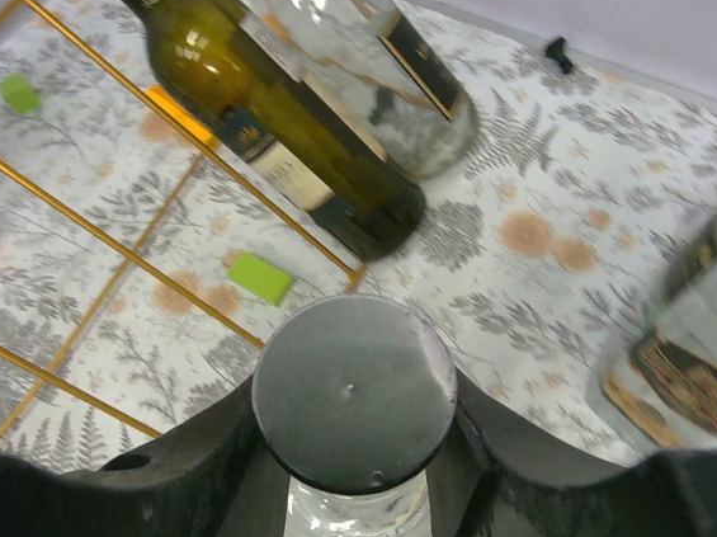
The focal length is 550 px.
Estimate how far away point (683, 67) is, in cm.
47.3
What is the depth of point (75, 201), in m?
0.508
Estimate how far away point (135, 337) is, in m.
0.446
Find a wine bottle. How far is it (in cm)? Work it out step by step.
Pixel: (226, 70)
Endpoints: (225, 143), (300, 60)
Apparent span = √((300 - 225)² + (143 - 60)²) = 112 px
Physical span ≈ 7.0 cm
Depth = focal length × physical span / apparent span = 550 × 7.0 / 112 = 34.4 cm
